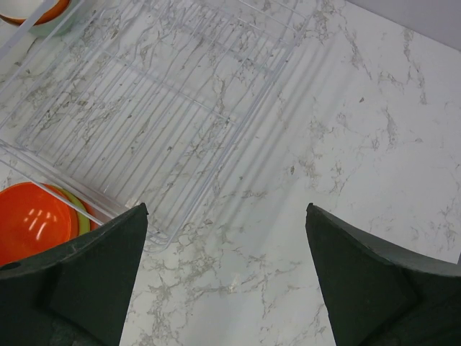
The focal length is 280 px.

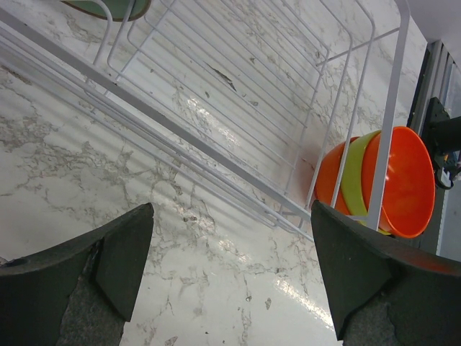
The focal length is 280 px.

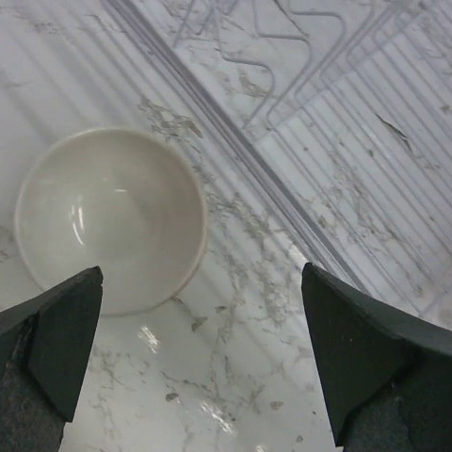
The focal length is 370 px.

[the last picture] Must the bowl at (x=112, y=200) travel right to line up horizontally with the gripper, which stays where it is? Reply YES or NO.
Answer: YES
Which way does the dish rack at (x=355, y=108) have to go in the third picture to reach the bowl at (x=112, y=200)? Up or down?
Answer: Down
